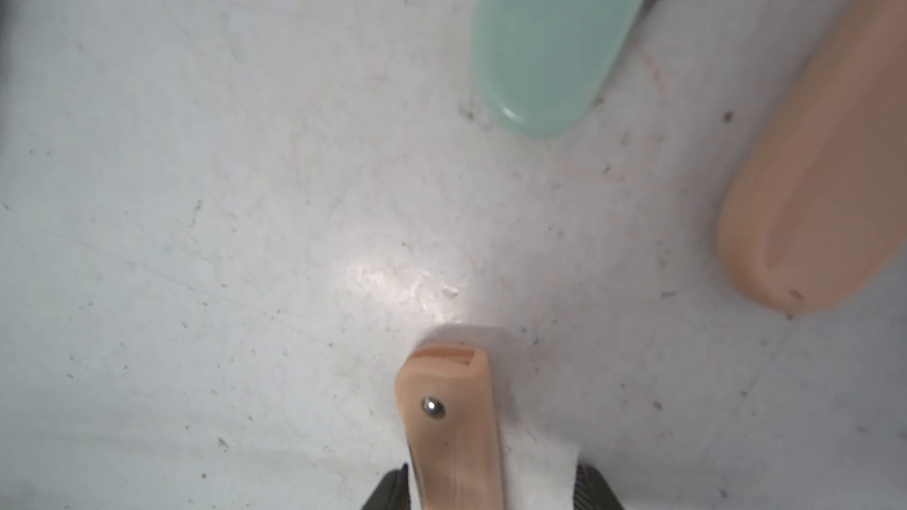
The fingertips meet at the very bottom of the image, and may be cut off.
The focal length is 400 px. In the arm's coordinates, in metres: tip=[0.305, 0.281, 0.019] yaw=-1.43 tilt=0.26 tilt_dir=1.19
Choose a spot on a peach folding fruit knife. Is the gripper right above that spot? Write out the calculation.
Peach folding fruit knife: pixel (459, 465)
Where the gripper would land: (491, 492)
Error right in the picture ≈ -0.007 m
Error up in the picture ≈ 0.010 m
Picture right, in the arm's axes = (cos(yaw), sin(yaw)) = (cos(-1.43), sin(-1.43)) = (0.140, -0.990)
Picture up, in the arm's axes = (-sin(yaw), cos(yaw)) = (0.990, 0.140)
Move = error right × picture right + error up × picture up = -0.007 × (0.140, -0.990) + 0.010 × (0.990, 0.140) = (0.009, 0.008) m
New position = tip + move = (0.305, 0.281) + (0.009, 0.008) = (0.314, 0.289) m
Distance to move = √(0.009² + 0.008²) = 0.012 m
Lined up (within 0.02 m)? 0.012 < 0.02, so yes
